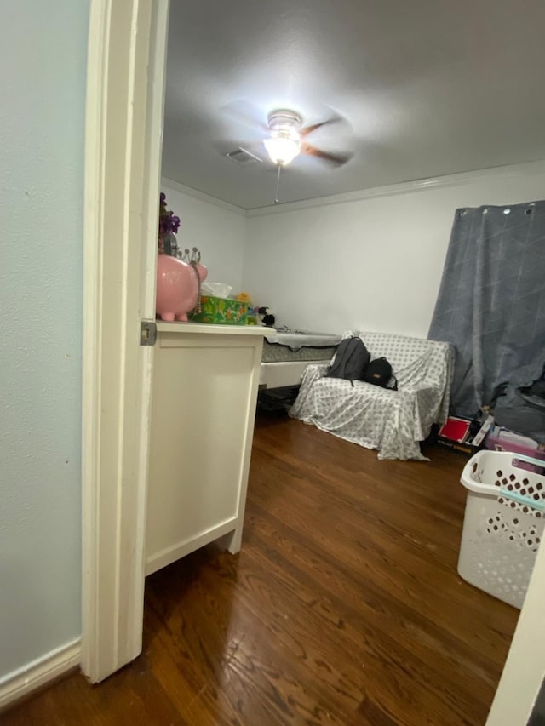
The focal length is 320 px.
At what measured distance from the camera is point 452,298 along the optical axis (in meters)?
2.89

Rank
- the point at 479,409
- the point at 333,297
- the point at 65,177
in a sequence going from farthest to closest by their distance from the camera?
1. the point at 333,297
2. the point at 479,409
3. the point at 65,177

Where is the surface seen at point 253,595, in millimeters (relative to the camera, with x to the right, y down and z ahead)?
(-67, 817, 1136)

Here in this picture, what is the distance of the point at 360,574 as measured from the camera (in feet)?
4.24

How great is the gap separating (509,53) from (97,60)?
2.01m

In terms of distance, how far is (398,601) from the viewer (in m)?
1.18

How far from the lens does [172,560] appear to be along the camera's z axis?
1068 millimetres

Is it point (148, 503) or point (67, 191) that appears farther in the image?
point (148, 503)

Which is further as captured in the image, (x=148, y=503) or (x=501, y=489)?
(x=501, y=489)

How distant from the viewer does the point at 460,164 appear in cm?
267

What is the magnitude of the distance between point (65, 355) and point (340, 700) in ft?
3.66

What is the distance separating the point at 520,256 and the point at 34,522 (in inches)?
130

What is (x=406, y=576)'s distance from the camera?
1307 mm

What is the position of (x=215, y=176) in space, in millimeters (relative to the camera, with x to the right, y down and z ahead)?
(-619, -2007, 3477)

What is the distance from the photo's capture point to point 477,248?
2.72m

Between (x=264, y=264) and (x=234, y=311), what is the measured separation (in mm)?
3560

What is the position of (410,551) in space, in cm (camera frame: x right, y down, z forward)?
(62, 85, 146)

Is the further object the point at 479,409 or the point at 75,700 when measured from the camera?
the point at 479,409

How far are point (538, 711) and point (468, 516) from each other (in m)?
0.86

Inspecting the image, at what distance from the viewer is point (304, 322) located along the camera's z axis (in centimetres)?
409

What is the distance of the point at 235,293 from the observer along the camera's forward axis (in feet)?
15.5

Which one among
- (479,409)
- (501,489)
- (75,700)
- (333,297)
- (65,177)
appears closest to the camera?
(65,177)

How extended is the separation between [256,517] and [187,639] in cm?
64
